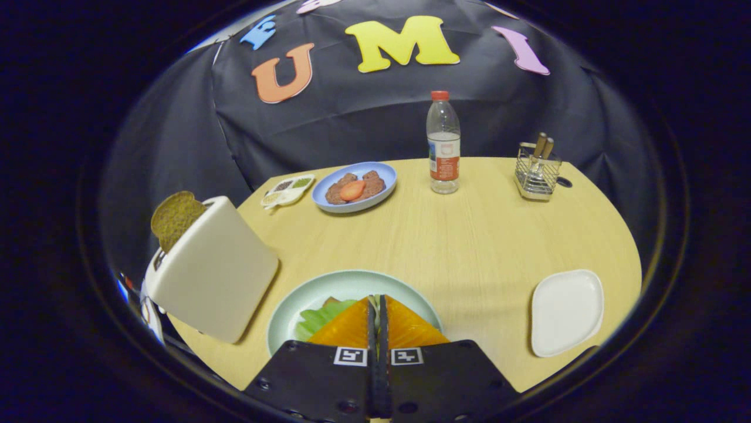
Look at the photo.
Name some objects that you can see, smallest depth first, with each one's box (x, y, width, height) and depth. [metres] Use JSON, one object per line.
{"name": "light green plate", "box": [267, 270, 175, 85], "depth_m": 0.224}
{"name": "clear plastic bottle", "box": [427, 91, 34, 103], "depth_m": 0.291}
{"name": "red tomato slice", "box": [340, 180, 26, 21], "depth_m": 0.420}
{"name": "brown meat patty", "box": [353, 174, 32, 28], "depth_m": 0.430}
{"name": "brown meat patty", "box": [325, 173, 32, 31], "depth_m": 0.437}
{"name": "blue plate", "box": [312, 162, 85, 51], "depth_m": 0.462}

